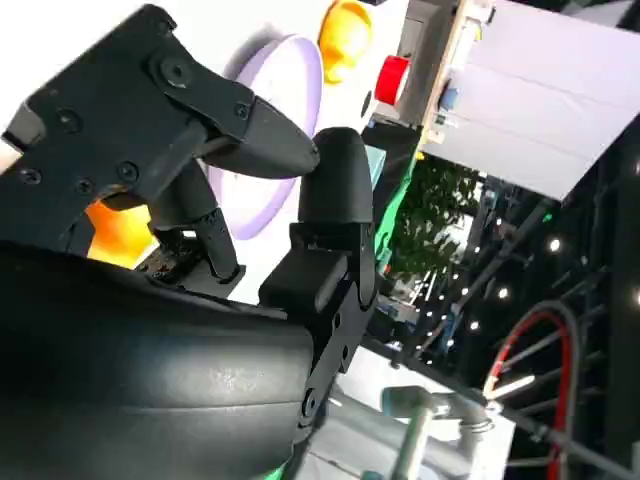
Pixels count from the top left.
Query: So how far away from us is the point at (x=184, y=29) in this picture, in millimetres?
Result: The camera is 231 millimetres from the point at (x=184, y=29).
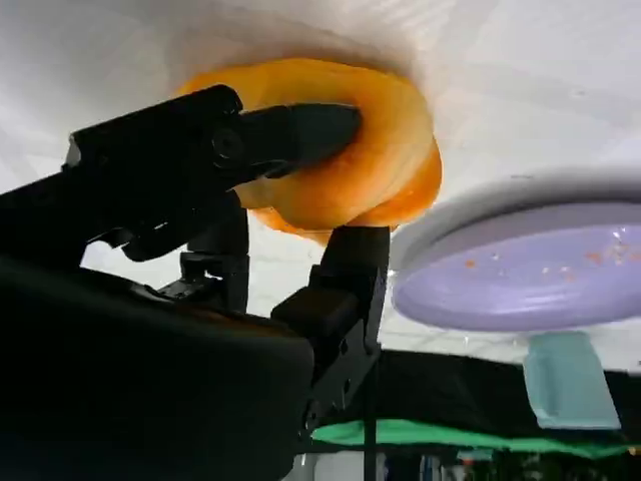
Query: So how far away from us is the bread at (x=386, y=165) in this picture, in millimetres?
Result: The camera is 119 millimetres from the bread at (x=386, y=165).
